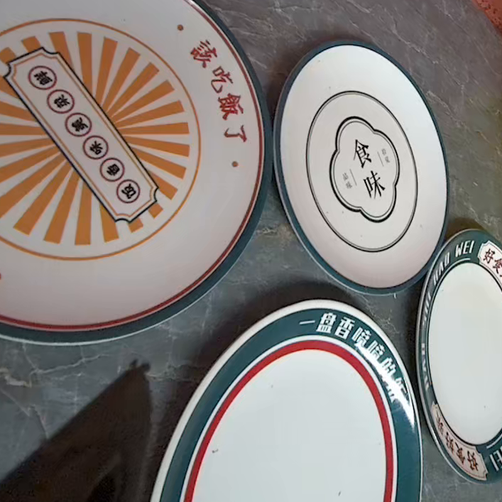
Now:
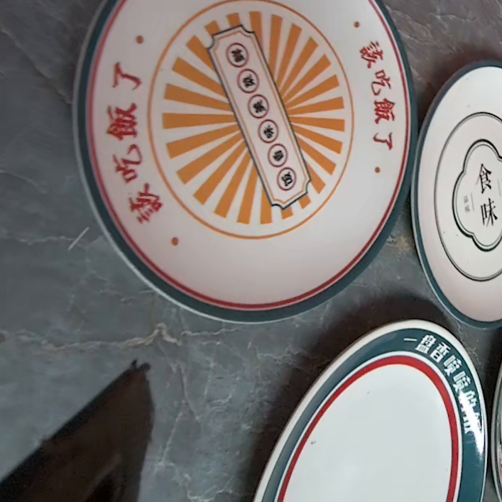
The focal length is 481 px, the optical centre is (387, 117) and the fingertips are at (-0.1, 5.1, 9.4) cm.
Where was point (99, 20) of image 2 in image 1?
out of view
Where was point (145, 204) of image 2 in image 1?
out of view
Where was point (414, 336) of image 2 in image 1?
[311, 318]
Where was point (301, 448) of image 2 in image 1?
[200, 461]
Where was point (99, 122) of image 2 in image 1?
out of view
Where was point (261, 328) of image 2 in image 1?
[128, 347]
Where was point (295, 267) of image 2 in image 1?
[153, 276]
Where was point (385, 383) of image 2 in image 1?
[290, 372]
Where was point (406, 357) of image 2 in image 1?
[308, 341]
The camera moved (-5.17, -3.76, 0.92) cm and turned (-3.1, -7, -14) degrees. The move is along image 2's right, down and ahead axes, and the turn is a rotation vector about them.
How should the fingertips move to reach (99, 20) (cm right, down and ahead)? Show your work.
Match in image 1: out of view, so can't triangulate
Depth ≈ 18.4 cm
Right of the camera ≈ -11.0 cm
Down from the camera ≈ -3.5 cm
Offset = (right, down, depth) − fingertips = (-11.0, -3.5, 18.4) − (-0.1, 5.1, 9.4) = (-10.9, -8.6, 9.0) cm
Is that point where the fingertips would close? no
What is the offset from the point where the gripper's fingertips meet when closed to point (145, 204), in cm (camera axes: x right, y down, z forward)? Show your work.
Match in image 1: out of view, so can't triangulate
Depth ≈ 20.0 cm
Right of the camera ≈ -10.1 cm
Down from the camera ≈ 3.4 cm
Offset = (right, down, depth) − fingertips = (-10.1, 3.4, 20.0) − (-0.1, 5.1, 9.4) = (-10.0, -1.7, 10.6) cm
Is that point where the fingertips would close? no
